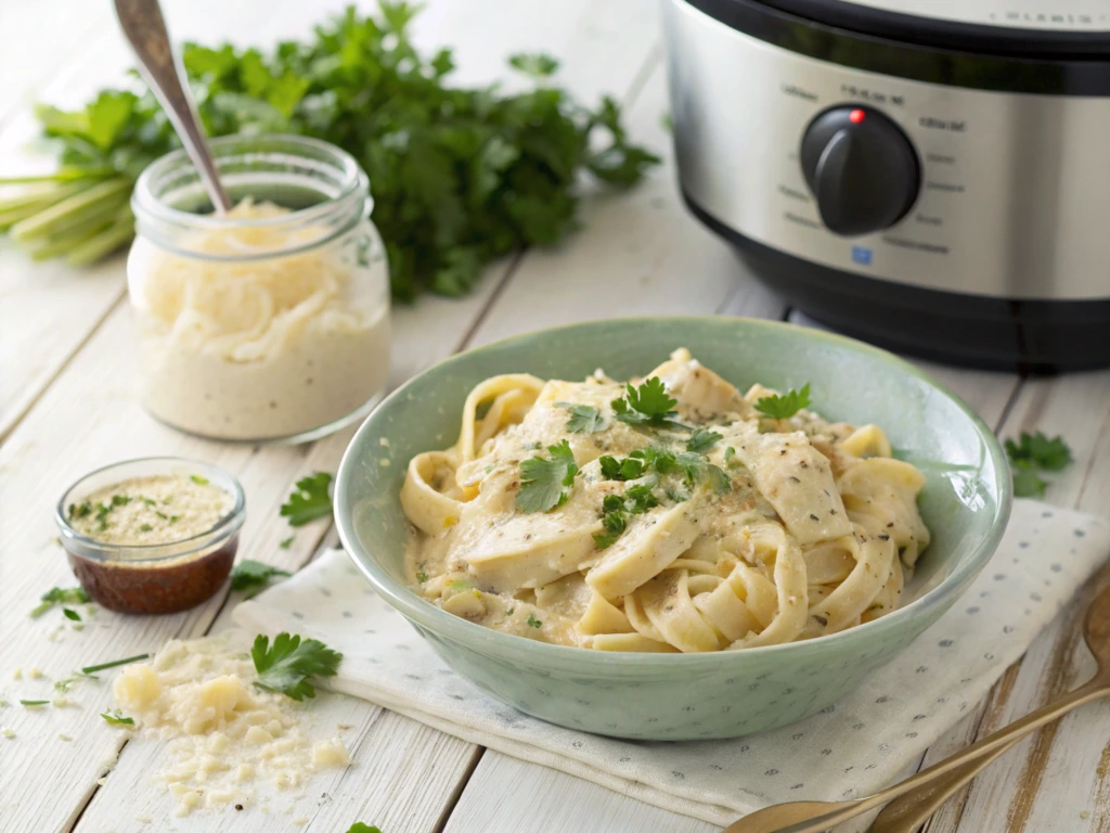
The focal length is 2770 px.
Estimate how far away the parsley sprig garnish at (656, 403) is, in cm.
92.4
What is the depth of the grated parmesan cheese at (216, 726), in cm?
90.4
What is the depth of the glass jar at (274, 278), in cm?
104.7
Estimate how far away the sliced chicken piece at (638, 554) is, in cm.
88.0
